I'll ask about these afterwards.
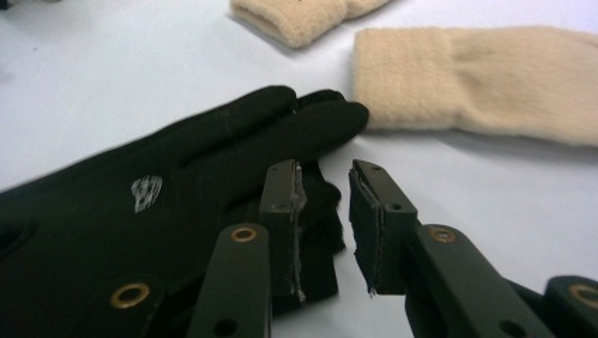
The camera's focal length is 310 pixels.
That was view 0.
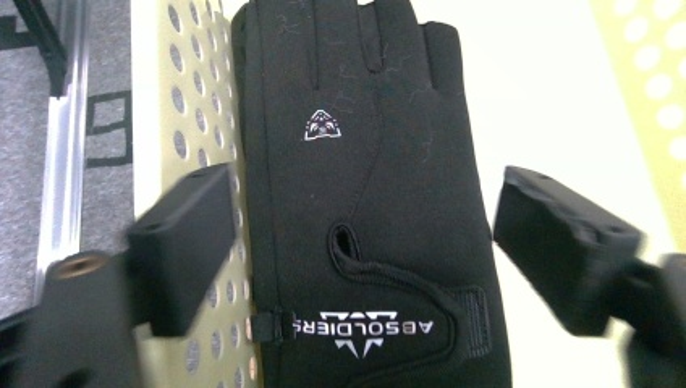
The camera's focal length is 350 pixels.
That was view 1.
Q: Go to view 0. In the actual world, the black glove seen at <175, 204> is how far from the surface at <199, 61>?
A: roughly 0.12 metres
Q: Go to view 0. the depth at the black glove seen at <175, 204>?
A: 0.13 metres from the camera.
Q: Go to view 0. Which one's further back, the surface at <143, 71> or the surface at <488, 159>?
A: Farther: the surface at <143, 71>
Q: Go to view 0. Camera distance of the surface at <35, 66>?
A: Looks like 0.21 metres.
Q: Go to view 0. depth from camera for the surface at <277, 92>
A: That's 0.17 metres.
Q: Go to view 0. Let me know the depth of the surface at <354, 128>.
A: 0.15 metres.
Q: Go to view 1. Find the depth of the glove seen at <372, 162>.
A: Somewhere near 0.14 metres.
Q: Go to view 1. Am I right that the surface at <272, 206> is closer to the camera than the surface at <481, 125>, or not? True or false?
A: True.
